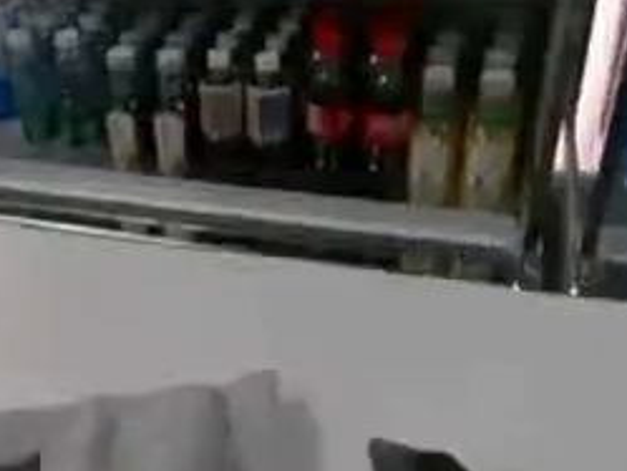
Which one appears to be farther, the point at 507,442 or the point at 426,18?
the point at 426,18

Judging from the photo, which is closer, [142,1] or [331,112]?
[331,112]

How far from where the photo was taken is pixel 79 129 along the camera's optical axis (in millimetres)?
1214

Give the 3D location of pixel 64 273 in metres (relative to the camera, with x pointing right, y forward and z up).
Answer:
(-0.103, 0.336, -0.015)

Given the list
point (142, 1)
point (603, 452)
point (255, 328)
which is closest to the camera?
point (603, 452)

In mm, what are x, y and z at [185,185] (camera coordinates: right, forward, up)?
(-184, 1177, 71)

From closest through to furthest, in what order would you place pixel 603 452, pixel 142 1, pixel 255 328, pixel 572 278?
pixel 603 452 → pixel 255 328 → pixel 572 278 → pixel 142 1

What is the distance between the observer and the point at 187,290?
32.7cm

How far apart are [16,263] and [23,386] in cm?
8.0

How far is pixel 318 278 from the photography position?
1.103 ft

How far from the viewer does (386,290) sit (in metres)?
0.33

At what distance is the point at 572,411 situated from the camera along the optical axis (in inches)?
10.87

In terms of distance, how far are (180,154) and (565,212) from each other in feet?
1.69

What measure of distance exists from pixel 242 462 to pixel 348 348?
65 mm

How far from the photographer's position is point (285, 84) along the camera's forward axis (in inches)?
44.21

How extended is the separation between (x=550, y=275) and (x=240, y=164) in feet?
1.42

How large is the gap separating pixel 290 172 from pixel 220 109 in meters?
0.13

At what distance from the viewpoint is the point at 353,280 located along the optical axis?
335 mm

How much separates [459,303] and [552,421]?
0.210ft

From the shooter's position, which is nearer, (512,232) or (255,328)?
(255,328)

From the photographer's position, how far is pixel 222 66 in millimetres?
1122

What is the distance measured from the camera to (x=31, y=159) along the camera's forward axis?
1258 millimetres

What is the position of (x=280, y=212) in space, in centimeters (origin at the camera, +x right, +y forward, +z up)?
(-4.7, 112.8, 2.9)
